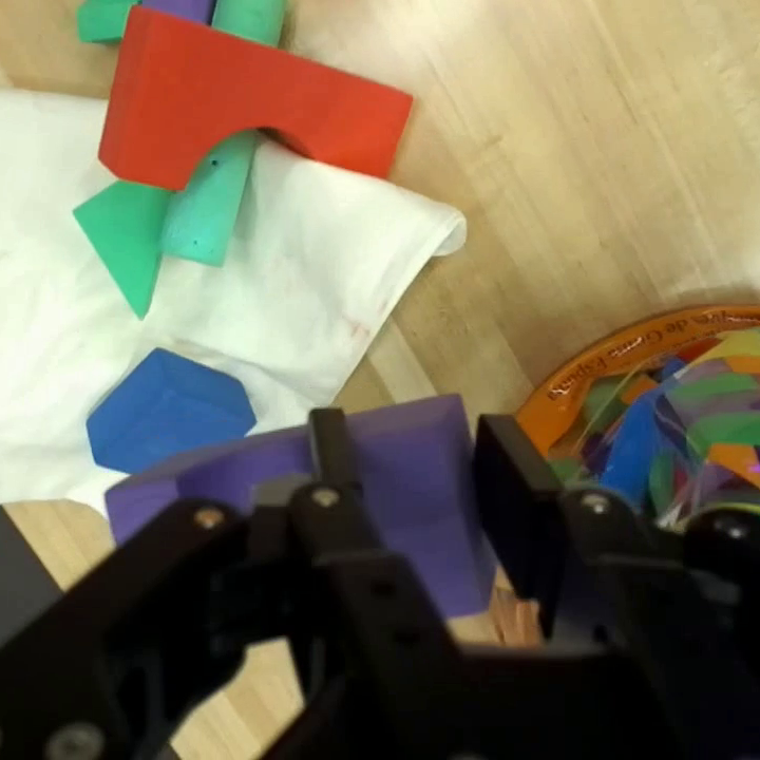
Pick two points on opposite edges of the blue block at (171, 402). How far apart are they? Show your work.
Real size ≈ 9.8 cm
Edges: (87, 431), (236, 380)
Size in the image = √((236 − 87)² + (431 − 380)²) = 157 px
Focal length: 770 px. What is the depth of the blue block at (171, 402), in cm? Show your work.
Distance = focal length × real size ÷ size in the image = 770 × 9.8 ÷ 157 = 48.1 cm
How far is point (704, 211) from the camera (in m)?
0.423
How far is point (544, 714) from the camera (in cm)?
8.5
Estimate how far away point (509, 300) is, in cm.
46.1
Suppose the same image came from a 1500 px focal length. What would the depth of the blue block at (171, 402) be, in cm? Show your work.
Distance = focal length × real size ÷ size in the image = 1500 × 9.8 ÷ 157 = 93.6 cm
